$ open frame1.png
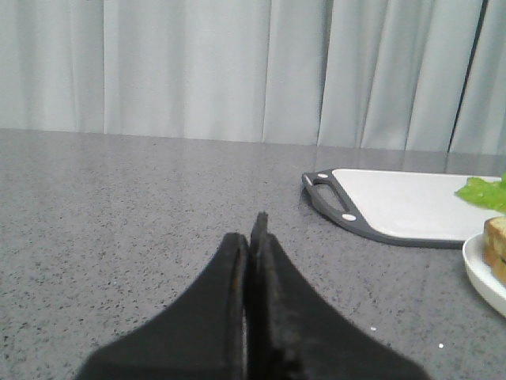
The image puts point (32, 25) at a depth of 69.7 cm.
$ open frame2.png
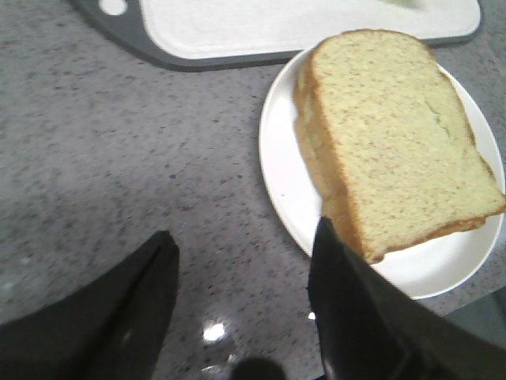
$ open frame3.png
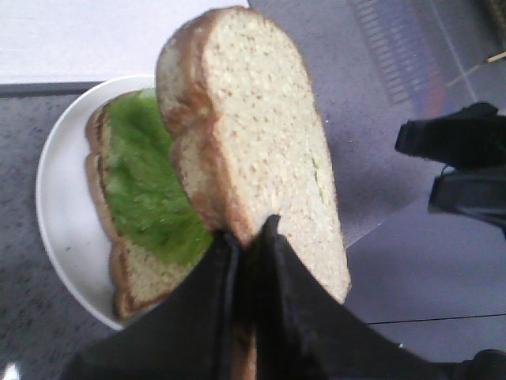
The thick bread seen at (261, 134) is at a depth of 13.3 cm.
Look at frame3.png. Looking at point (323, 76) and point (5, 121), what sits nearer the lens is point (5, 121).
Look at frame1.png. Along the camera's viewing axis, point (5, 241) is 35.3 cm out.
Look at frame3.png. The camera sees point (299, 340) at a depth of 6.7 cm.
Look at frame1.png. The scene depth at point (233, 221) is 42.3 cm.
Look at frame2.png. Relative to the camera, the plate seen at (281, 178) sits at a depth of 24.8 cm.
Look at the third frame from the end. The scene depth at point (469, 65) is 77.9 cm.
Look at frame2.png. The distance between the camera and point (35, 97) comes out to 22.5 cm.
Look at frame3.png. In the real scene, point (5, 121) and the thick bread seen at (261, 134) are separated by 18.4 cm, point to point.
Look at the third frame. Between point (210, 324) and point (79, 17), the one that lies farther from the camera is point (79, 17).
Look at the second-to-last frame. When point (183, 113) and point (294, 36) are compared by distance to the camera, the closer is point (183, 113).
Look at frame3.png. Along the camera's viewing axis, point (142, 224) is 23.9 cm out.
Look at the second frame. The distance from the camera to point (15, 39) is 23.3 cm.
